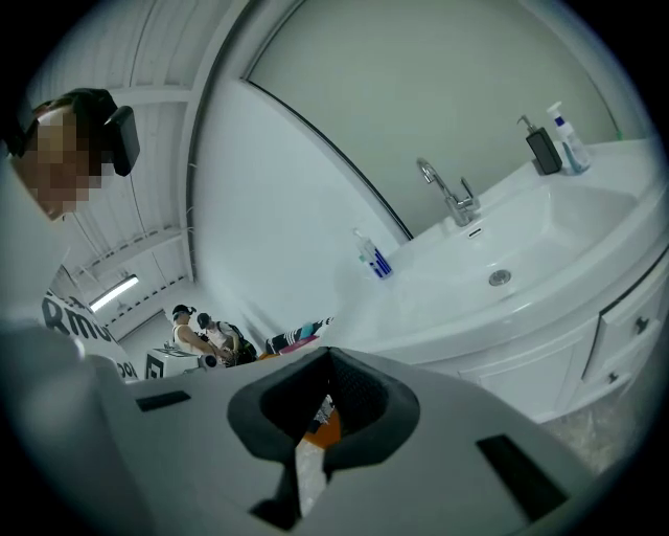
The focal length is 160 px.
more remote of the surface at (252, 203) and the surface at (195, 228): The surface at (195, 228).
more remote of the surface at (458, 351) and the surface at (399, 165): The surface at (399, 165).
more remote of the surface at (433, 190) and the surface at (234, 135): The surface at (234, 135).
